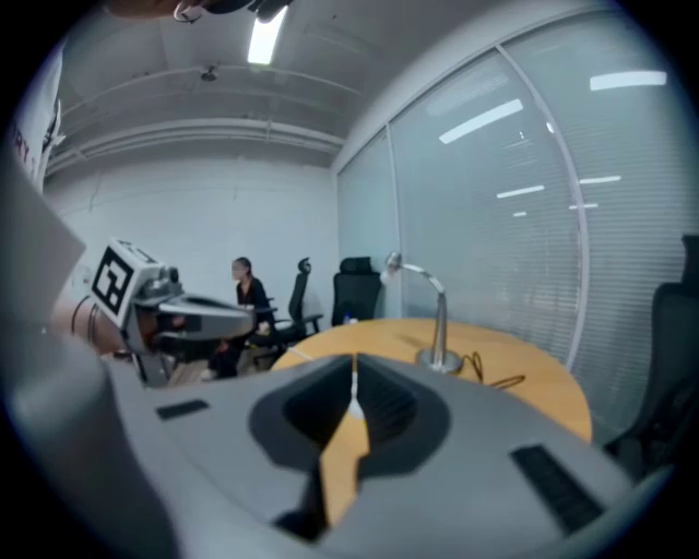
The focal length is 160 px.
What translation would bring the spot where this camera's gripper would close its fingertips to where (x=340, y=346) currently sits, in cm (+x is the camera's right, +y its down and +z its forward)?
(-4.7, 24.6, 54.3)

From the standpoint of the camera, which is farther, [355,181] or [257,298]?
[355,181]

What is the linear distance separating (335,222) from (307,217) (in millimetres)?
409

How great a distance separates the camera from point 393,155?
3.954 feet

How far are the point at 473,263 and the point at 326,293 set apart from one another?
1848mm

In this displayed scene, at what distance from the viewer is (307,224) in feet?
7.116

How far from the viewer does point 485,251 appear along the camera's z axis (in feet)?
2.334

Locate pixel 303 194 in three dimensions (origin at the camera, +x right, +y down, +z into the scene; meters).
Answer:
(-0.712, -1.143, 2.147)

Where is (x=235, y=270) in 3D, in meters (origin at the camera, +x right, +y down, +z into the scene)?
(-1.166, -0.048, 1.422)

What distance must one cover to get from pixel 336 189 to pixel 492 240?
206.7 cm

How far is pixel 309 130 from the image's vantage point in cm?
164.0

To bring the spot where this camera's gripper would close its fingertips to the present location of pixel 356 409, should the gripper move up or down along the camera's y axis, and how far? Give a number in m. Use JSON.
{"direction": "down", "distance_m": 0.250}

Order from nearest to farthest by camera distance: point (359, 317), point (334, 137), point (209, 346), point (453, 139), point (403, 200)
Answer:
point (209, 346)
point (453, 139)
point (403, 200)
point (359, 317)
point (334, 137)

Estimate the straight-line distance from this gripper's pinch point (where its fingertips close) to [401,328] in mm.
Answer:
800

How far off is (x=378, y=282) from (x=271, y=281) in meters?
1.393

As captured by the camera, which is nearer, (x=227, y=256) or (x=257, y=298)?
(x=257, y=298)

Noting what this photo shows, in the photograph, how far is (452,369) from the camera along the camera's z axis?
1.302 ft

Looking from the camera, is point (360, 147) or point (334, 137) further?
point (334, 137)

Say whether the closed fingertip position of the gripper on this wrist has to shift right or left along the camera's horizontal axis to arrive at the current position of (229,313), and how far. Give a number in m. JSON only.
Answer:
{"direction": "left", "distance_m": 0.127}

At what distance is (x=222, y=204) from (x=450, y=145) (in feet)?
8.136

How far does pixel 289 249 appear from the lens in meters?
2.074

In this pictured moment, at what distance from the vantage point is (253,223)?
1.879 metres

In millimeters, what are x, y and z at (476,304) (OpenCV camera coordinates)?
(675, 159, 765)

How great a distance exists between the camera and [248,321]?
165mm

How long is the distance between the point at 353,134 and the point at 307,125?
951 millimetres

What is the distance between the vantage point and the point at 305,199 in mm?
2159

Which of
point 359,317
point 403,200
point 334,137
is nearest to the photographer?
point 403,200
